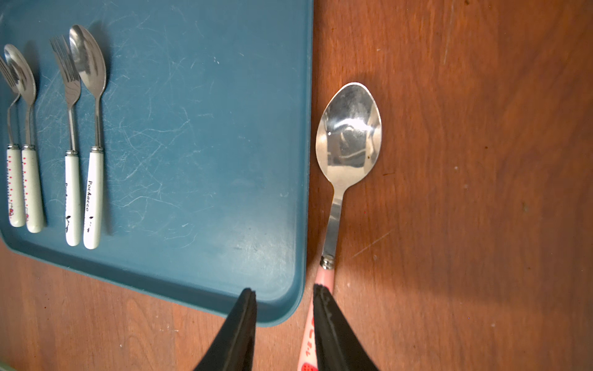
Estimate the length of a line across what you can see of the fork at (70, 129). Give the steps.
Actual span ≈ 18.1 cm
Endpoints: (63, 36), (79, 242)
Span in pixels = √((79 - 63)² + (242 - 36)²) = 207 px
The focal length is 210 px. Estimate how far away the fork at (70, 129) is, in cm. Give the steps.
Distance = focal length × actual span / span in pixels = 210 × 18.1 / 207 = 18.4 cm
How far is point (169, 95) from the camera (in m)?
0.158
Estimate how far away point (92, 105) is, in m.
0.187
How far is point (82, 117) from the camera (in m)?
0.192
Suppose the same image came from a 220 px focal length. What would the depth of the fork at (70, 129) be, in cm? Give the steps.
Distance = focal length × actual span / span in pixels = 220 × 18.1 / 207 = 19.2 cm
